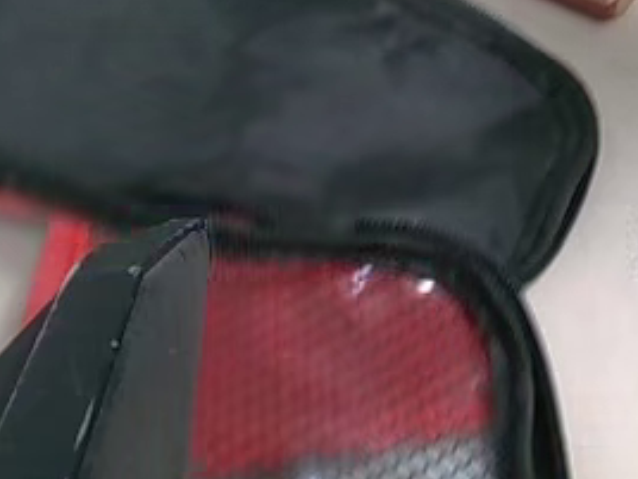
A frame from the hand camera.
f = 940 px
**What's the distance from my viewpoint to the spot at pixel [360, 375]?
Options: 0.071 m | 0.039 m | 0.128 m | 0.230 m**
0.230 m

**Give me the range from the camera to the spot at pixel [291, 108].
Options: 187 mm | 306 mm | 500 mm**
306 mm

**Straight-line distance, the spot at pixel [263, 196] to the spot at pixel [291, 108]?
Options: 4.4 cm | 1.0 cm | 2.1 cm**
4.4 cm

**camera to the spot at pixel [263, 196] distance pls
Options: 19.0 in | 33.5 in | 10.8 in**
10.8 in

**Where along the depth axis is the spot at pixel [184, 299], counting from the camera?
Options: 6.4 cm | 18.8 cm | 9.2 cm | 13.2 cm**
9.2 cm

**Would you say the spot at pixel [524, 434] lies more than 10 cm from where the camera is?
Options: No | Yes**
Yes

